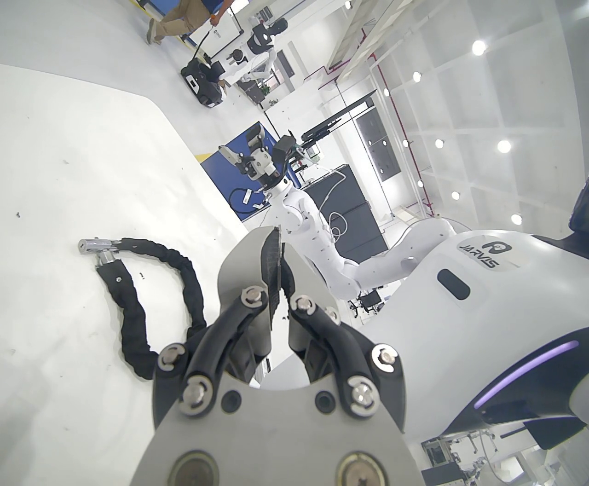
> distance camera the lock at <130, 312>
28.3cm
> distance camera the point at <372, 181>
634.7cm
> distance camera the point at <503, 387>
24.2cm
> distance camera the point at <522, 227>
435.1cm
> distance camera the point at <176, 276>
41.5cm
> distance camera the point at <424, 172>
635.4cm
